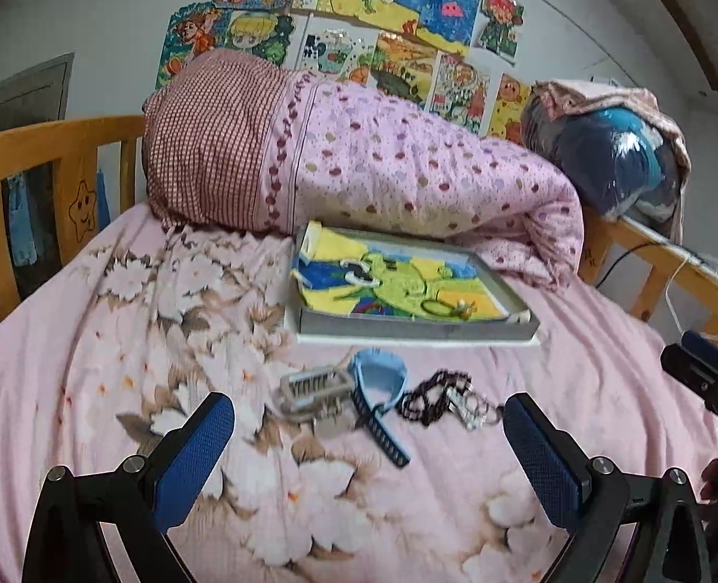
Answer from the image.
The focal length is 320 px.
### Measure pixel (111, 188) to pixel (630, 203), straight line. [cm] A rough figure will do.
172 centimetres

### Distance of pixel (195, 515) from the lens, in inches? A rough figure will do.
6 inches

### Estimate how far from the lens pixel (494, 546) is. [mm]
161 millimetres

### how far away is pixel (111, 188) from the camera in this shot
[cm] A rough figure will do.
97 centimetres

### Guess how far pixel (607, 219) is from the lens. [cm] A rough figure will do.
56 centimetres

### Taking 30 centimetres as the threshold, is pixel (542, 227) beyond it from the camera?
Yes

